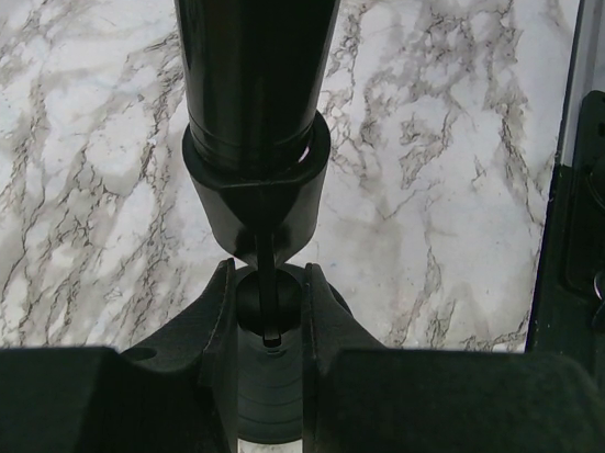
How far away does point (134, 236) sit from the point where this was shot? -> 30.3 cm
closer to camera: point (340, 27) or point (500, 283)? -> Point (500, 283)
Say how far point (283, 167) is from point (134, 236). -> 22.5 cm
